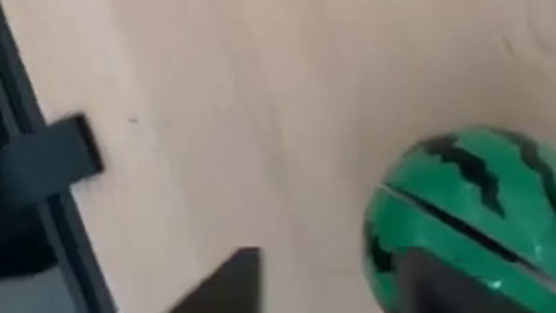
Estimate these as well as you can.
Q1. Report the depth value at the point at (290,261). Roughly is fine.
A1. approximately 20 centimetres

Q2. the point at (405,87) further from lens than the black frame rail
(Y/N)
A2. N

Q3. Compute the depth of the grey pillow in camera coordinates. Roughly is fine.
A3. not found

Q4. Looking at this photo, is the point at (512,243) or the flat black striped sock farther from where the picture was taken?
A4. not found

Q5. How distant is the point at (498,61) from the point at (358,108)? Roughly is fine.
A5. approximately 4 centimetres

